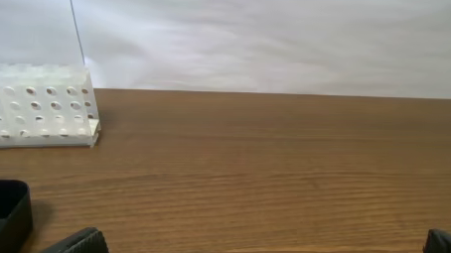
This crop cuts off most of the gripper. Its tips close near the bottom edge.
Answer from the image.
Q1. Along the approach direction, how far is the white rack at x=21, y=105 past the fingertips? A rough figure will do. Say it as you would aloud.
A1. Twenty-eight centimetres

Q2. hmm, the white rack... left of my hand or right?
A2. Left

